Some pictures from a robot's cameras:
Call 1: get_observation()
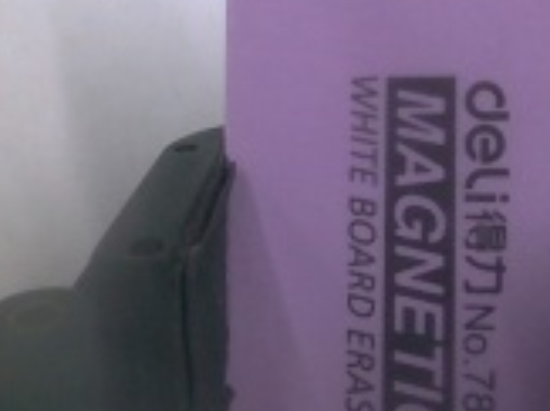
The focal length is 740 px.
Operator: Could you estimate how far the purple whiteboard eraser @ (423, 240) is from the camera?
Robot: 77 mm
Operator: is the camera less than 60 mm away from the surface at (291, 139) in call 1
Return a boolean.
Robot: False
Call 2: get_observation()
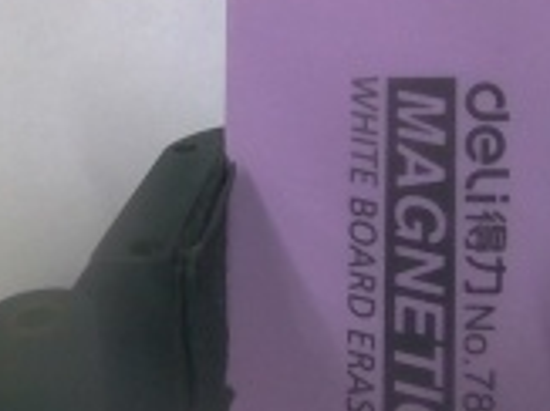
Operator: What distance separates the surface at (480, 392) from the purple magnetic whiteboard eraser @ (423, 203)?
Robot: 20 mm
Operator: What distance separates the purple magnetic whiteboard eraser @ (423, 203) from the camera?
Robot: 77 mm
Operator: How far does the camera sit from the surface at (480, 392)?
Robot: 76 mm
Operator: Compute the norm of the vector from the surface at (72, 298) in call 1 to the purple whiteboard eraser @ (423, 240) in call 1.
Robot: 35 mm
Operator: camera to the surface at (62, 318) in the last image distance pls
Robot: 67 mm
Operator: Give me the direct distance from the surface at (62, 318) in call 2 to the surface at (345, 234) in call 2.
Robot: 29 mm
